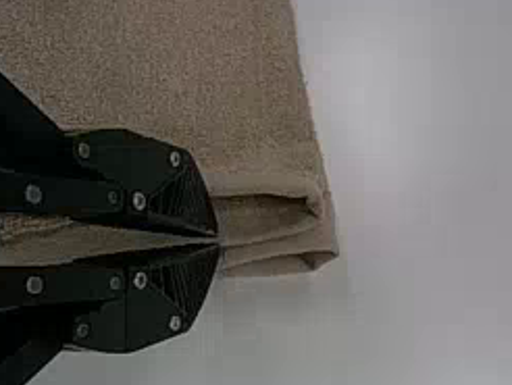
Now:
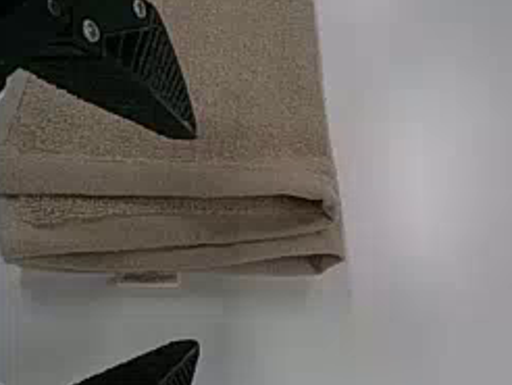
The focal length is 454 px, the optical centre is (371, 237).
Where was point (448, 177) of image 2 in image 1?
[395, 7]
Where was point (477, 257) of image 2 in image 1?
[430, 69]
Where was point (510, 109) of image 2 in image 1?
out of view
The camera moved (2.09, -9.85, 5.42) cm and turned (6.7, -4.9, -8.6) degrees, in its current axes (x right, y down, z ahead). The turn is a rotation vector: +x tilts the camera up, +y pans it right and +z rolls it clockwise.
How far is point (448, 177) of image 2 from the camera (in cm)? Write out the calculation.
In image 1: (395, 7)
Lens distortion: small
Without the rotation = (395, 7) rotated by (-6.7, 4.9, 8.6) degrees = (461, 77)
Disparity in y = 77 − 177 = -100 px
Pixels from centre = 77 − 237 = -160 px
Depth = (focal length × move down − pixels from centre × move ahead) / disparity = (454 × (-9.85) − (-160) × 5.42) / (-100) = (-4471.9 − (-867.2)) / (-100) = -3604.7 / (-100) = 36.0 cm
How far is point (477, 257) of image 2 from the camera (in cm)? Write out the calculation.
In image 1: (430, 69)
Lens distortion: small
Without the rotation = (430, 69) rotated by (-6.7, 4.9, 8.6) degrees = (487, 138)
Disparity in y = 138 − 257 = -119 px
Pixels from centre = 138 − 237 = -99 px
Depth = (focal length × move down − pixels from centre × move ahead) / disparity = (454 × (-9.85) − (-99) × 5.42) / (-119) = (-4471.9 − (-536.58)) / (-119) = -3935.32 / (-119) = 33.1 cm
